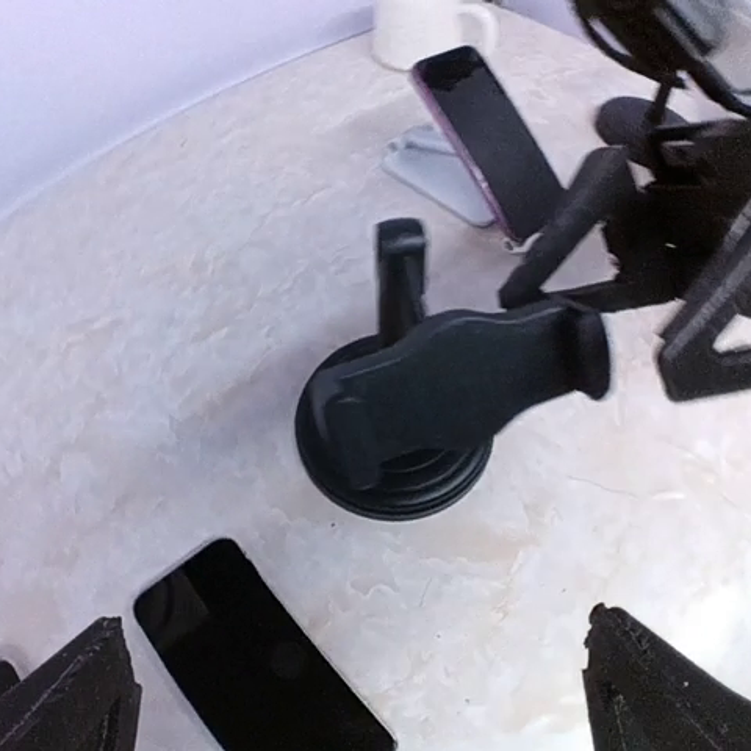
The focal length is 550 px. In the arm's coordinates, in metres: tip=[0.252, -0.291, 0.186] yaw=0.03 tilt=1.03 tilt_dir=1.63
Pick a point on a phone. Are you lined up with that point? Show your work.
Phone: at (247, 668)
Spot straight below the gripper: (378, 677)
Offset right in the image ≈ -0.064 m
Offset up in the image ≈ 0.005 m
Image right, in the arm's axes = (cos(yaw), sin(yaw)) = (cos(0.03), sin(0.03)) = (1.000, 0.030)
Image up, in the arm's axes = (-sin(yaw), cos(yaw)) = (-0.030, 1.000)
Move = offset right · image right + offset up · image up = -0.064 · (1.000, 0.030) + 0.005 · (-0.030, 1.000) = (-0.064, 0.003) m
Goal = tip + move = (0.252, -0.291) + (-0.064, 0.003) = (0.188, -0.288) m
Distance to move = √((-0.064)² + 0.003²) = 0.064 m
Lined up (within 0.02 m)? 0.064 ≥ 0.02, so no
